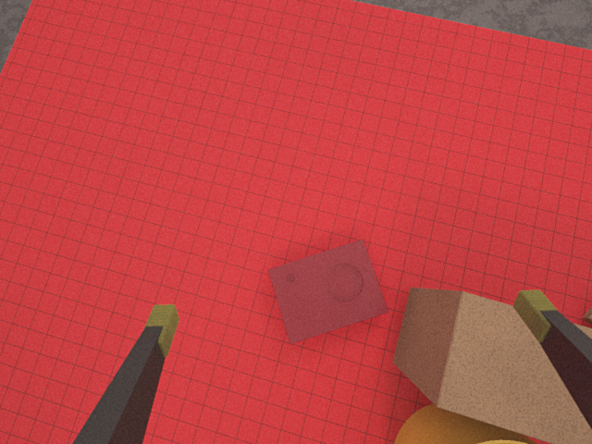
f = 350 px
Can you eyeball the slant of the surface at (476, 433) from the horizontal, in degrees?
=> 89°.
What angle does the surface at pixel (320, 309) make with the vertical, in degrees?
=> 90°.
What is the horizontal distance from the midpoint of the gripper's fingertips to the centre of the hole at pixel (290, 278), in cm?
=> 3.1cm.
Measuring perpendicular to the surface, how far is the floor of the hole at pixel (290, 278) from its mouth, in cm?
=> 0.3cm.
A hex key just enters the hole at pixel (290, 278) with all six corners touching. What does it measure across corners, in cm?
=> 0.8cm.
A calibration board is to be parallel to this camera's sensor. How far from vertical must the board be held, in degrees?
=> 80°.
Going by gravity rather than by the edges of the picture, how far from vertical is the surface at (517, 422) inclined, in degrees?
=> 90°.
